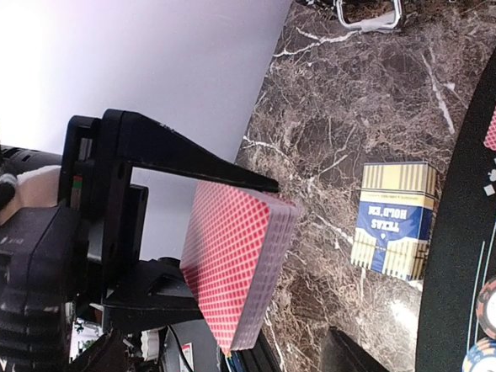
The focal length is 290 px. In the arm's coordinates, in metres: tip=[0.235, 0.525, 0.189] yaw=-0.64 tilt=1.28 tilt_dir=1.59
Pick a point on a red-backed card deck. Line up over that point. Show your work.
Red-backed card deck: pixel (239, 235)
Where the gripper would land: (436, 313)
Offset right in the image: about 0.001 m
Offset up in the image: about 0.044 m
Image right, in the arm's axes = (cos(yaw), sin(yaw)) = (cos(-0.64), sin(-0.64)) = (0.802, -0.597)
Image up, in the arm's axes = (-sin(yaw), cos(yaw)) = (0.597, 0.802)
Move = offset right * image right + offset up * image up = 0.001 * (0.802, -0.597) + 0.044 * (0.597, 0.802) = (0.027, 0.035) m
Goal = tip + move = (0.235, 0.525) + (0.027, 0.035) = (0.262, 0.560) m
Length of the move = sqrt(0.027^2 + 0.035^2) = 0.044 m
Already lined up (within 0.02 m)? 0.044 >= 0.02, so no
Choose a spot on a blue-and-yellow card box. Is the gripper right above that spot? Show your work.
Blue-and-yellow card box: pixel (397, 199)
Where the gripper would land: (436, 313)
Offset right in the image: about -0.008 m
Offset up in the image: about 0.091 m
Image right, in the arm's axes = (cos(yaw), sin(yaw)) = (cos(-0.64), sin(-0.64)) = (0.802, -0.597)
Image up, in the arm's axes = (-sin(yaw), cos(yaw)) = (0.597, 0.802)
Move = offset right * image right + offset up * image up = -0.008 * (0.802, -0.597) + 0.091 * (0.597, 0.802) = (0.048, 0.078) m
Goal = tip + move = (0.235, 0.525) + (0.048, 0.078) = (0.283, 0.603) m
Length of the move = sqrt(0.048^2 + 0.078^2) = 0.092 m
Lined up (within 0.02 m)? 0.092 >= 0.02, so no
